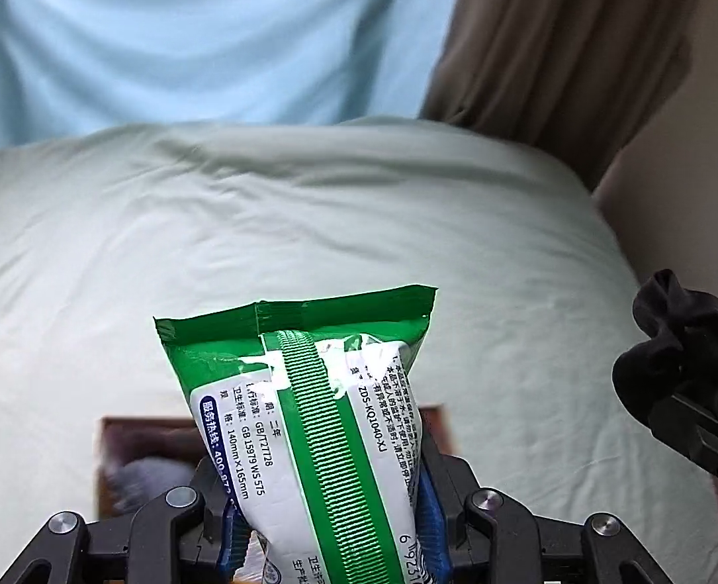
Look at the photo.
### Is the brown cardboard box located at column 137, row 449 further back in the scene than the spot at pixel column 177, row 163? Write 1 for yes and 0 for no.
0

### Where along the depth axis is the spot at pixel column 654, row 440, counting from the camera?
around 48.1 cm

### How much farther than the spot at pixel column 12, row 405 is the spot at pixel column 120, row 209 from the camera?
around 20.7 cm

